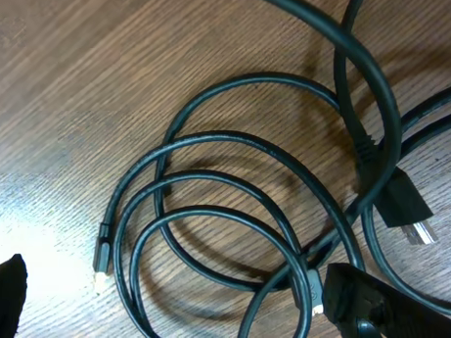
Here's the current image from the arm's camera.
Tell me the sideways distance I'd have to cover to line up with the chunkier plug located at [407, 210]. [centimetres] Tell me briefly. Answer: Close to 9.5 cm right.
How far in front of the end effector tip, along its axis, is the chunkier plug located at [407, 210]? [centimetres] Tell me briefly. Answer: Approx. 4.0 cm.
